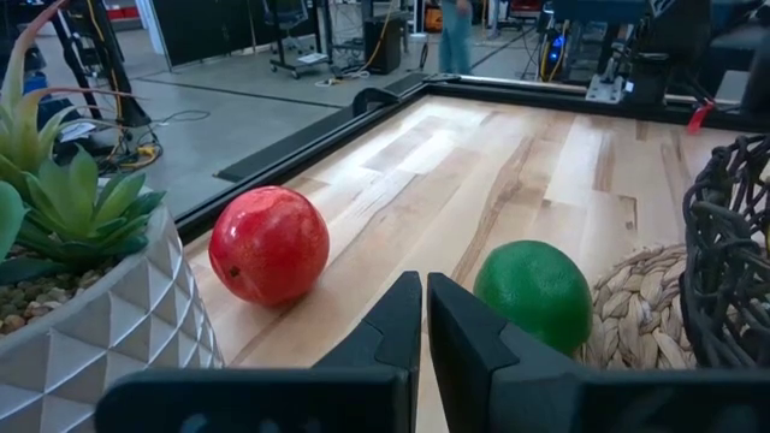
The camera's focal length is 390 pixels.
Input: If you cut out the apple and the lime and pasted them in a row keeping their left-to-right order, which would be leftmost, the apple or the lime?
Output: the apple
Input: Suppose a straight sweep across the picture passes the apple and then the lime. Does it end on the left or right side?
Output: right
